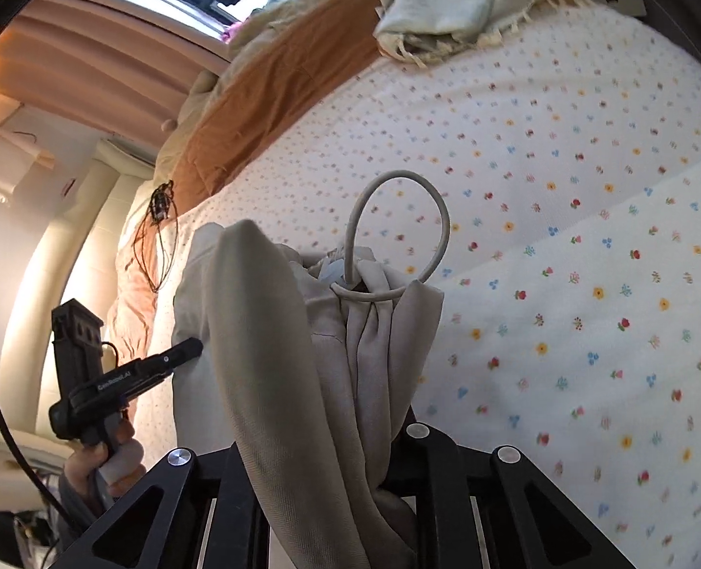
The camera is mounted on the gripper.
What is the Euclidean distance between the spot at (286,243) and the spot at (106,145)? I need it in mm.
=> I'd say 1795 millimetres.
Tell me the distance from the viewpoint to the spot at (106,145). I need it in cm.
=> About 120.9 centimetres.
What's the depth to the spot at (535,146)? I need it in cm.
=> Roughly 18.1 centimetres.
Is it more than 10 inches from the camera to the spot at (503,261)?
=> No
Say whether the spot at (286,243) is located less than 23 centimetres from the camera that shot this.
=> No
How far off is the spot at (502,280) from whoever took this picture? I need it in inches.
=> 6.6 inches, roughly.
